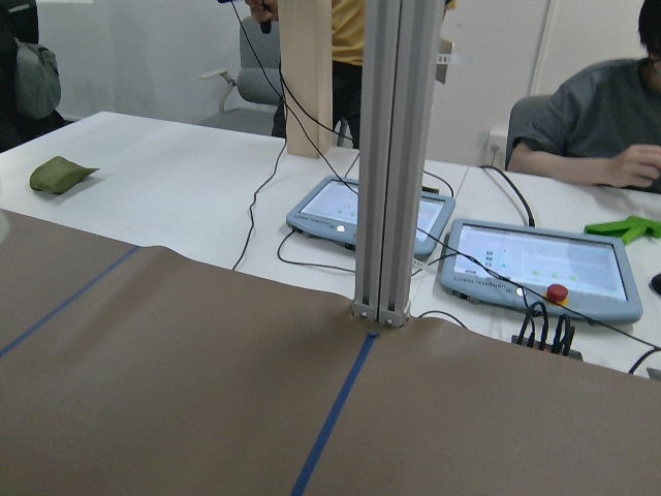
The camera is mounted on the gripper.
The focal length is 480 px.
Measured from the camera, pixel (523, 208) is 1.020 m away.
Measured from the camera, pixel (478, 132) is 2.375 m away.
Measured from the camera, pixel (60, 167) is 1.132 m away.
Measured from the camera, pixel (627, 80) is 1.094 m away.
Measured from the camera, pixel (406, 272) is 0.536 m away.
